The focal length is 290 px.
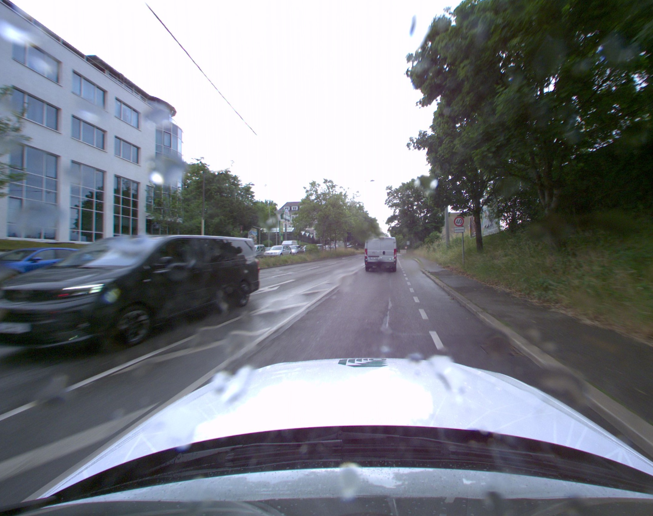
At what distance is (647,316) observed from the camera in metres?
3.99

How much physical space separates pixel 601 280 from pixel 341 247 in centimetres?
5642

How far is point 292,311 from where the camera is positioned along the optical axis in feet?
22.9

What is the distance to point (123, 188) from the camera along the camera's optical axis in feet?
106

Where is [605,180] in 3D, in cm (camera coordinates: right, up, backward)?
(817, 224, -767)

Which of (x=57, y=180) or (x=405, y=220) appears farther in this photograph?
(x=405, y=220)

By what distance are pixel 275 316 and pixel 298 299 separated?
188 centimetres

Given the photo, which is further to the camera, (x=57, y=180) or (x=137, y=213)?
(x=137, y=213)

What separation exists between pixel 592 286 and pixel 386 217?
54473 millimetres

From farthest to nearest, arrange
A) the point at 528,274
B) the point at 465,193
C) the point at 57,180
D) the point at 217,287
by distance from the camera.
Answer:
the point at 57,180 → the point at 465,193 → the point at 528,274 → the point at 217,287

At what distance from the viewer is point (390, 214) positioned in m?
62.7

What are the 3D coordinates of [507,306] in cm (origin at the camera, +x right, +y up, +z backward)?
(414, -110, -632)

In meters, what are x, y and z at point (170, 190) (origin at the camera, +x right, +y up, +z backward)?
(-15.45, 6.77, -31.24)

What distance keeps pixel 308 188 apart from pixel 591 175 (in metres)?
35.8

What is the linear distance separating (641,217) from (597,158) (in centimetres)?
209

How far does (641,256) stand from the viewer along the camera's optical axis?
227 inches

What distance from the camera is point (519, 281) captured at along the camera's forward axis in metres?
8.45

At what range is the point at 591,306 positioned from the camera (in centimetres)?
515

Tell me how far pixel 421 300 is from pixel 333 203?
34322 millimetres

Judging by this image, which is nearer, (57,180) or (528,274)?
(528,274)

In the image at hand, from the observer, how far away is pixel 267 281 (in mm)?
13505

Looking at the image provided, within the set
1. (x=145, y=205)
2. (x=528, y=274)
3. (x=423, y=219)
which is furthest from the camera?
(x=423, y=219)

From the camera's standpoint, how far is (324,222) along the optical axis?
4132cm
